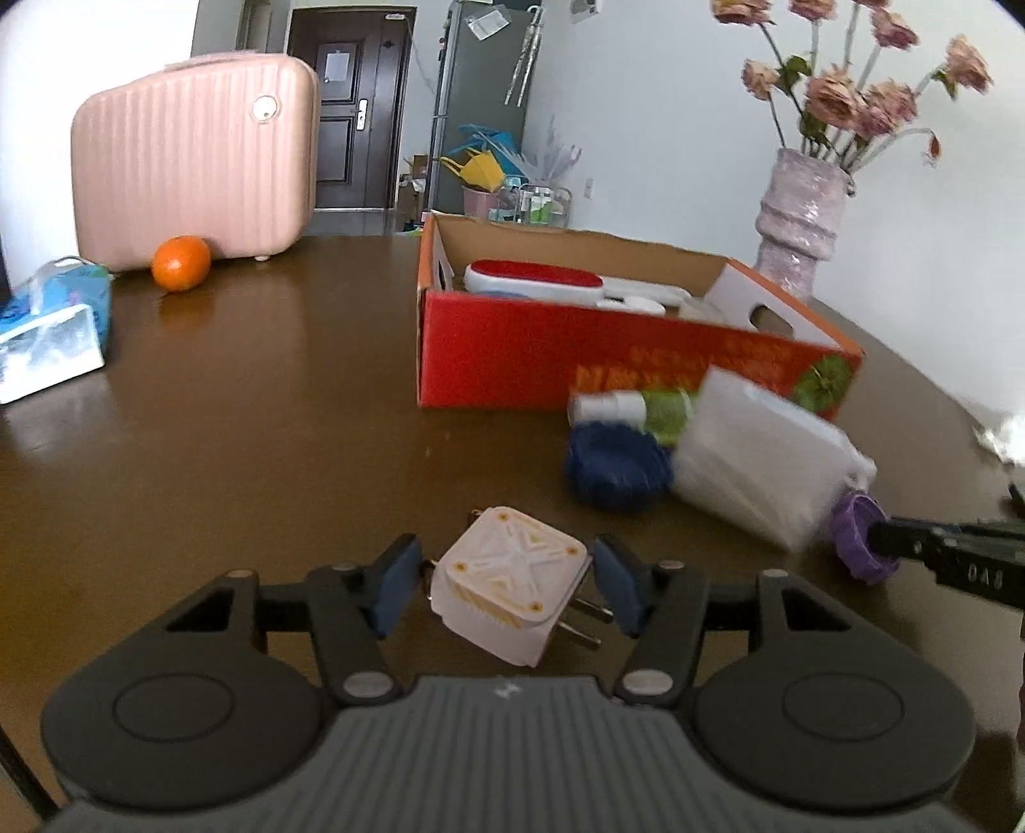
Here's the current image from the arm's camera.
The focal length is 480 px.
**With a gradient filter shading the lower part of the frame, which of the blue cap at pixel (614, 465) or the white plug adapter receives heavier shading?**
The white plug adapter.

**Suppose the image is mirrored top-to-bottom; is the white plug adapter then positioned lower in it than the blue cap at pixel (614, 465)?**
No.

